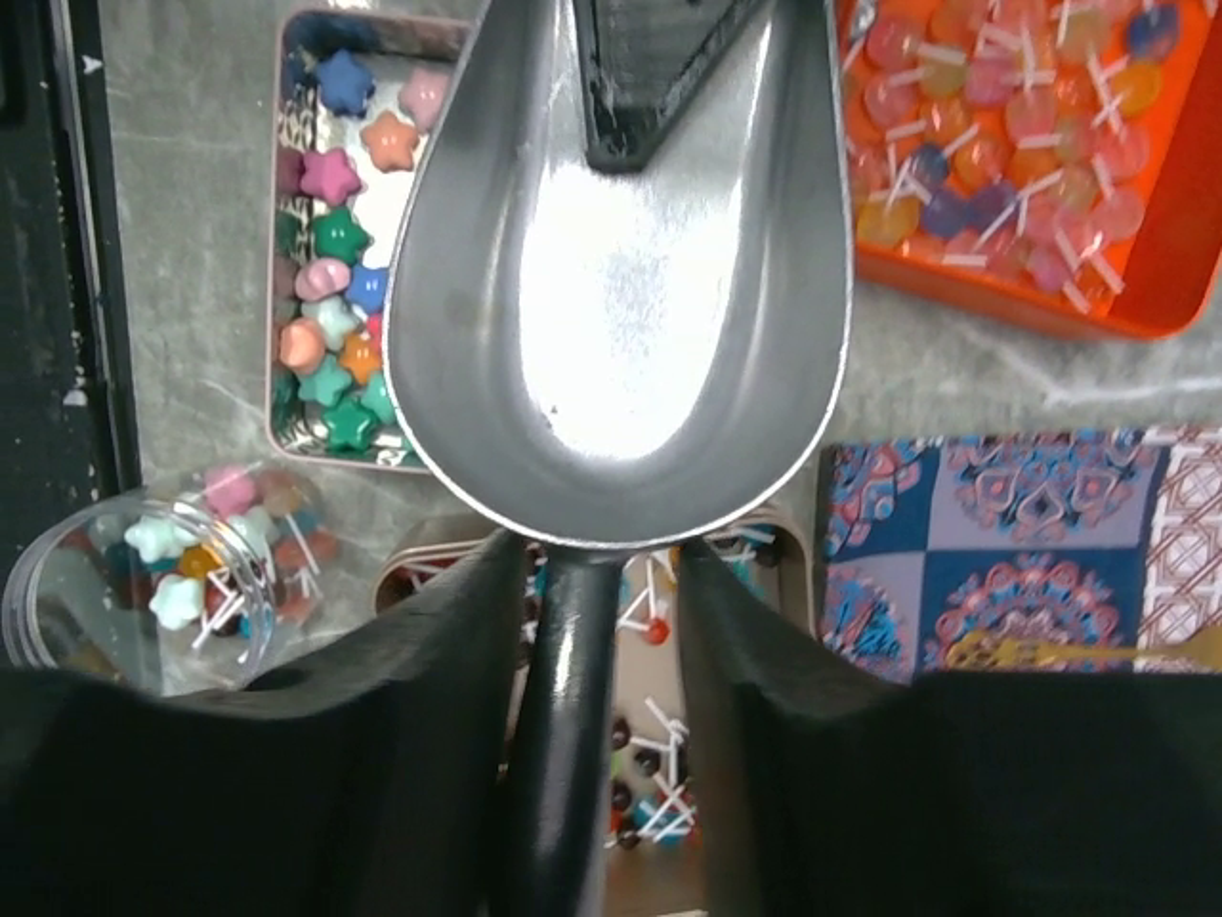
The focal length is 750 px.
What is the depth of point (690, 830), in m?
0.38
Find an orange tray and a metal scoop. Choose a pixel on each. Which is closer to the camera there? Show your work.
Orange tray: at (1169, 262), depth ≈ 33.0 cm
Metal scoop: at (617, 344), depth ≈ 15.4 cm
Compare the depths: 15.4 < 33.0
Answer: metal scoop
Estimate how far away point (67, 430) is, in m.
0.34
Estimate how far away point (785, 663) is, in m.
0.08
